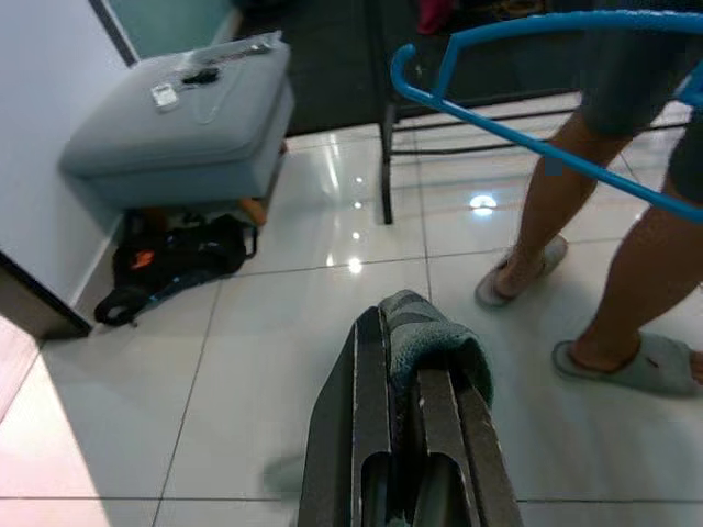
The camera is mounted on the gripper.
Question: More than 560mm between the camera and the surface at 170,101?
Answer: yes

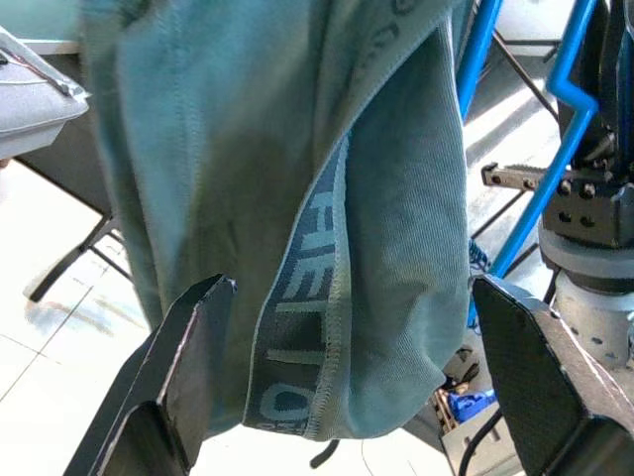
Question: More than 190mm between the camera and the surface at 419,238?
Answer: no

